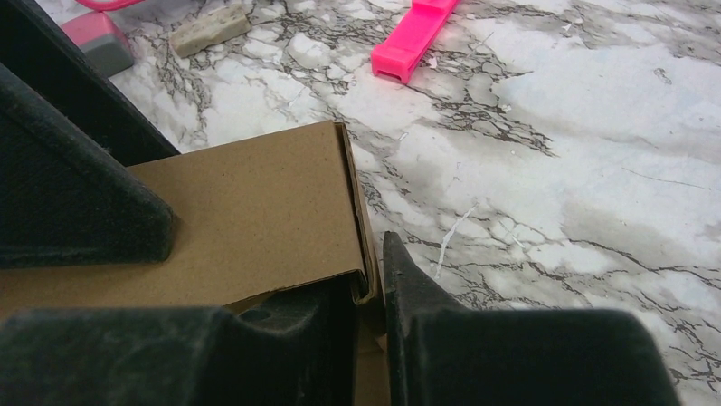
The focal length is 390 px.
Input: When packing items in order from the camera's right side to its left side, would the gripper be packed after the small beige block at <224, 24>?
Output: no
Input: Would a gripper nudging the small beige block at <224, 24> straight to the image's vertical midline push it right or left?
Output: right
